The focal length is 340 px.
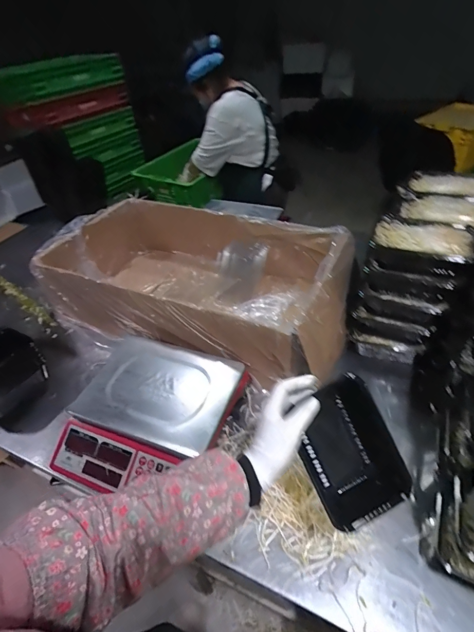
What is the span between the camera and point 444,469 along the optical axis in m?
0.571

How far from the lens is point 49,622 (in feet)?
0.899

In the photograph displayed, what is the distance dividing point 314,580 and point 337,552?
54 mm

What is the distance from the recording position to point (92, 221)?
3.489 ft

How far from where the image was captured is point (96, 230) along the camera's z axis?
107.6 cm

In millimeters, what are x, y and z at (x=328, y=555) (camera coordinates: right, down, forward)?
(144, 379, 538)

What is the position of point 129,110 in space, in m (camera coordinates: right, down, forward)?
(-0.652, -1.244, 2.060)

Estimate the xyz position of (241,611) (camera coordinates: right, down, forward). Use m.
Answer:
(0.016, 0.959, 1.103)

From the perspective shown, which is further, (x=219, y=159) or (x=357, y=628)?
(x=219, y=159)

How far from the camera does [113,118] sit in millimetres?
1958

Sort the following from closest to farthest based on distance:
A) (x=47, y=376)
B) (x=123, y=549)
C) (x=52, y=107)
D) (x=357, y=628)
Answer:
(x=123, y=549), (x=357, y=628), (x=47, y=376), (x=52, y=107)

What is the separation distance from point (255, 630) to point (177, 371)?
0.972m

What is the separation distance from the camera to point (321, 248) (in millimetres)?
947

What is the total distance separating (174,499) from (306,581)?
305 mm

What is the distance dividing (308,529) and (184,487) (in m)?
0.302

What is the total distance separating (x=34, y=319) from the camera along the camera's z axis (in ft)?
3.374

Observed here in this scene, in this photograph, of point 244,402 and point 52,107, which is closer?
point 244,402

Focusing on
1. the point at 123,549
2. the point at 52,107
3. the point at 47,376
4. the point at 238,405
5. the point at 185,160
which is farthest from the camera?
the point at 185,160

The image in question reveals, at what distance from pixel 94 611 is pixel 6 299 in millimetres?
1046

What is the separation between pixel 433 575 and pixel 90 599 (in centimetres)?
50.7

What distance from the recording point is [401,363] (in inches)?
31.74

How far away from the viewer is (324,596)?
0.508m

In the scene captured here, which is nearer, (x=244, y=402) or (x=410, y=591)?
(x=410, y=591)
